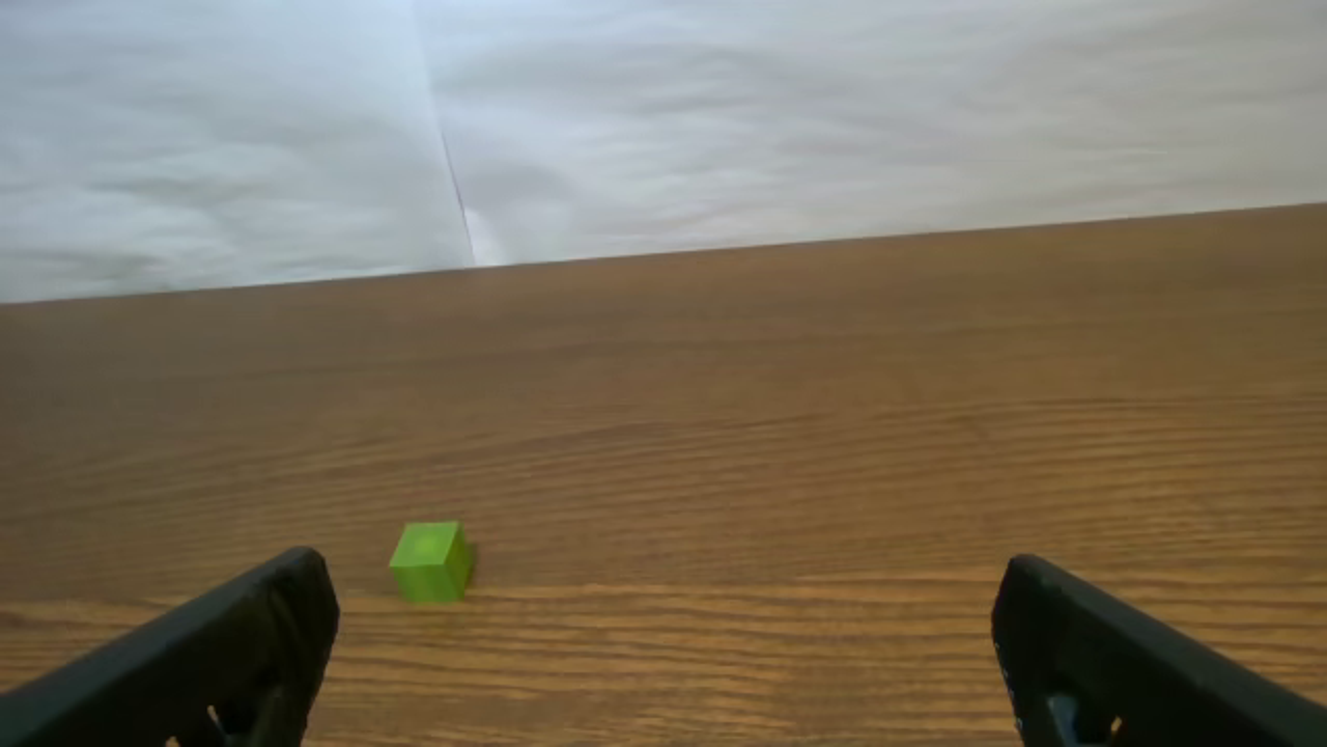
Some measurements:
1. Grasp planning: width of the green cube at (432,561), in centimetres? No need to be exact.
4 centimetres.
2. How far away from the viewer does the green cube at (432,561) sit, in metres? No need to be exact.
0.30 metres.
